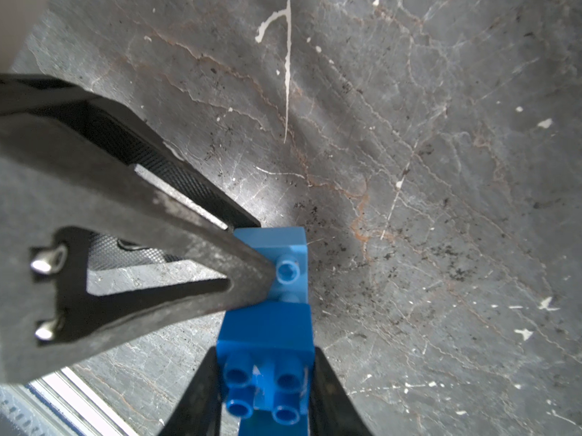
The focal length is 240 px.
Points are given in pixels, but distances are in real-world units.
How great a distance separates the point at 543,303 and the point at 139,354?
0.318 meters

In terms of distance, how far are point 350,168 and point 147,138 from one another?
4.55 inches

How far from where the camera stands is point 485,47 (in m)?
0.139

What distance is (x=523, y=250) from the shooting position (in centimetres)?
17.1

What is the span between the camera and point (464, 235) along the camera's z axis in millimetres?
169

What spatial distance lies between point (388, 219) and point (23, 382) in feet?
0.587

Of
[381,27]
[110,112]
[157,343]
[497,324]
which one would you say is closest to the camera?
[110,112]

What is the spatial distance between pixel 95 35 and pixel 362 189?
18.9 centimetres

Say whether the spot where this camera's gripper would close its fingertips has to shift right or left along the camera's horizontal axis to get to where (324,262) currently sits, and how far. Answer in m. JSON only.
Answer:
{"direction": "right", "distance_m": 0.031}

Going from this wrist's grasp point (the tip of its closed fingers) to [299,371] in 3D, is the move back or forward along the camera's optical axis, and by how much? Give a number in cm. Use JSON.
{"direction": "back", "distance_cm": 1.8}

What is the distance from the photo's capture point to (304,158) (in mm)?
158

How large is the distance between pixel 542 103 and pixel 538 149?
23 mm

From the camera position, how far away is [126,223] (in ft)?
0.187

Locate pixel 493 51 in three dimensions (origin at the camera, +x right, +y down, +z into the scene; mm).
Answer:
(105, -82, 139)

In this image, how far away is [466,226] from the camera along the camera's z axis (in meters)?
0.167

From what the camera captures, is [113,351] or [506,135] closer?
[506,135]

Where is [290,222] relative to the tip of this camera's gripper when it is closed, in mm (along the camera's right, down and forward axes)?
(7, -48, 76)

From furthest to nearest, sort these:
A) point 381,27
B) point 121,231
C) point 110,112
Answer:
point 381,27 → point 110,112 → point 121,231

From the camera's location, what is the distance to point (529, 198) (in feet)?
0.528

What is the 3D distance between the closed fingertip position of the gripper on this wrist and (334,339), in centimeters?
11.8

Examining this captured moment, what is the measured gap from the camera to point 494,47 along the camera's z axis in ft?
0.455

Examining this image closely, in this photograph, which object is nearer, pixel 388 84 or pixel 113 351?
pixel 388 84

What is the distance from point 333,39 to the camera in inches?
5.47

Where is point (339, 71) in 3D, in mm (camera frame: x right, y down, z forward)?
(27, -79, 143)

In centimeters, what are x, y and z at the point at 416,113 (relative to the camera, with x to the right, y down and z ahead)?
(7.1, -5.6, 14.9)

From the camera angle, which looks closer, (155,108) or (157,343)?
(155,108)

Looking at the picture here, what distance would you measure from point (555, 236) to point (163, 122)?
0.256 meters
